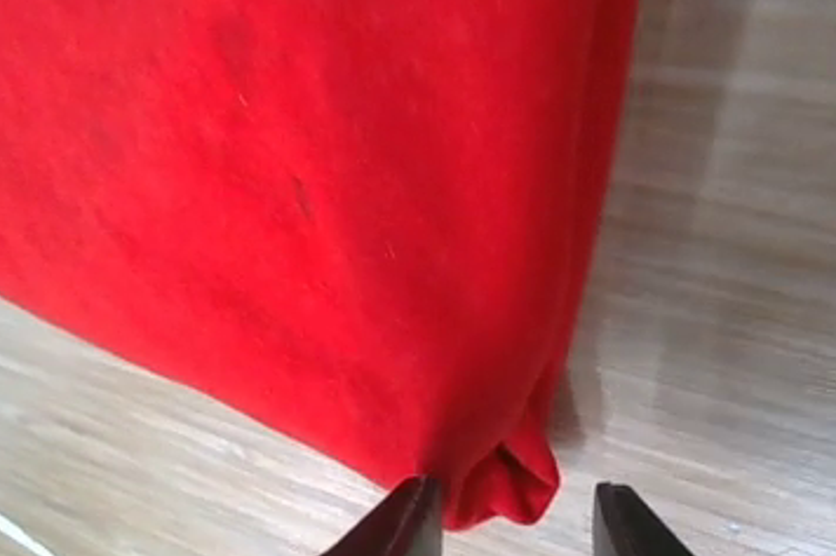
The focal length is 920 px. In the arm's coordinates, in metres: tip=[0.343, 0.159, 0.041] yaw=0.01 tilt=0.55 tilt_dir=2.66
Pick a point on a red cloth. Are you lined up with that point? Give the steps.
Red cloth: pixel (252, 97)
Where the gripper would land: (584, 407)
Error right in the picture ≈ -0.051 m
Error up in the picture ≈ 0.055 m
Picture right, in the arm's axes = (cos(yaw), sin(yaw)) = (cos(0.01), sin(0.01)) = (1.000, 0.010)
Picture up, in the arm's axes = (-sin(yaw), cos(yaw)) = (-0.010, 1.000)
Move = error right · picture right + error up · picture up = -0.051 · (1.000, 0.010) + 0.055 · (-0.010, 1.000) = (-0.052, 0.054) m
Target = tip + move = (0.343, 0.159) + (-0.052, 0.054) = (0.291, 0.213) m
Length of the move = √((-0.052)² + 0.054²) = 0.075 m
Lined up (within 0.02 m)? 0.075 ≥ 0.02, so no
